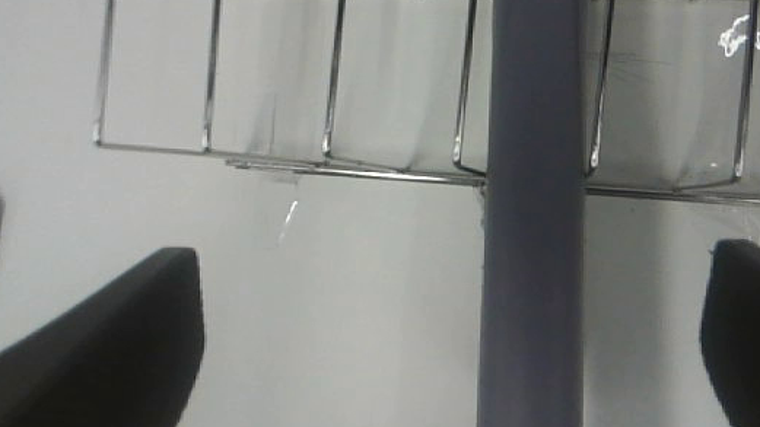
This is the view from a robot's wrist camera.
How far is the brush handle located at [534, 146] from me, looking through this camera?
226 millimetres.
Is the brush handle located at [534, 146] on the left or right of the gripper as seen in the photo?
Easy: right.
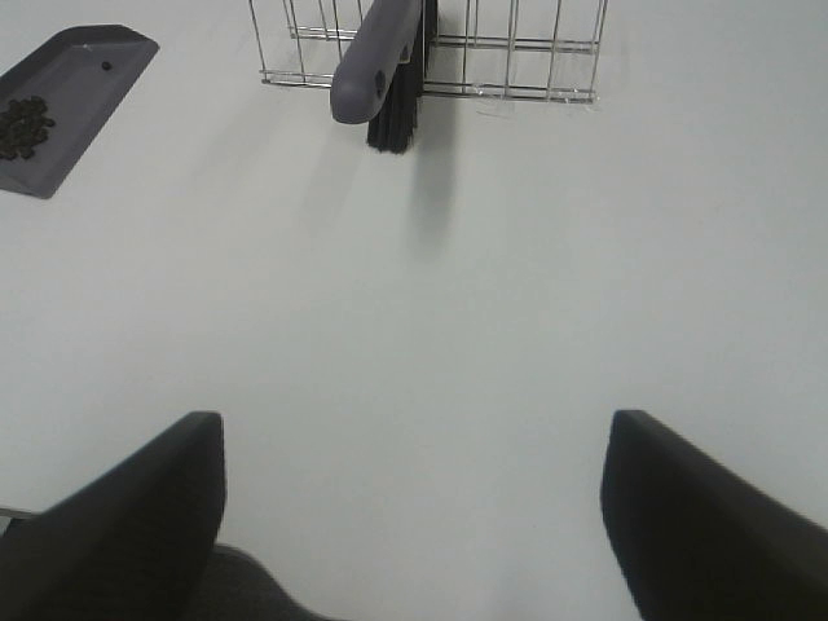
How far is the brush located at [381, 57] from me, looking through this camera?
380 millimetres.
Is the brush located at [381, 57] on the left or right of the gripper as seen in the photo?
Easy: left.
